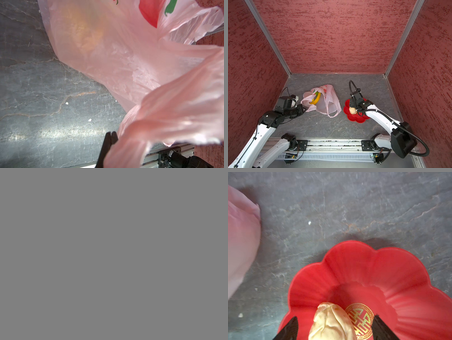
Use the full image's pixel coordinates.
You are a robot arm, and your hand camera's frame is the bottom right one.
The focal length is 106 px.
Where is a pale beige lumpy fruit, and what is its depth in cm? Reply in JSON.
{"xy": [332, 331], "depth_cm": 13.9}
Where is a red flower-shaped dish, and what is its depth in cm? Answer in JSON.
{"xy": [413, 295], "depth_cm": 16.7}
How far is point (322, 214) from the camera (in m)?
0.245
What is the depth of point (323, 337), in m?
0.137
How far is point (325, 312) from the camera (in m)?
0.155
